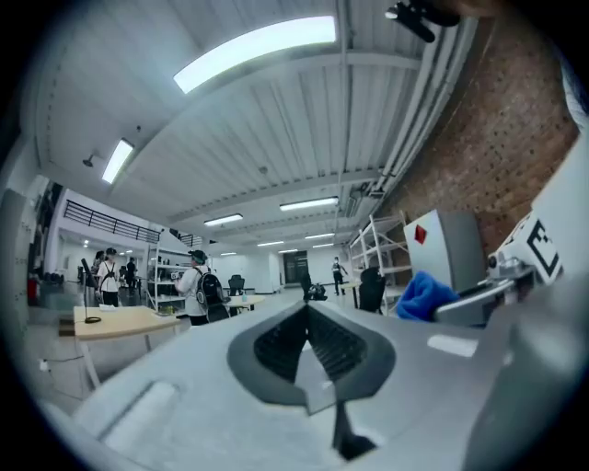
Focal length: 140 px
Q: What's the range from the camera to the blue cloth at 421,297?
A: 12 cm
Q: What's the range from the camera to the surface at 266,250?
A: 480 cm
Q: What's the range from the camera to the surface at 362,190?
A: 280 cm
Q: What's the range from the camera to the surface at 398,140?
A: 121 cm
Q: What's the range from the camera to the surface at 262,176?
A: 228 cm
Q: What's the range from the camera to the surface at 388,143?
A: 165 cm
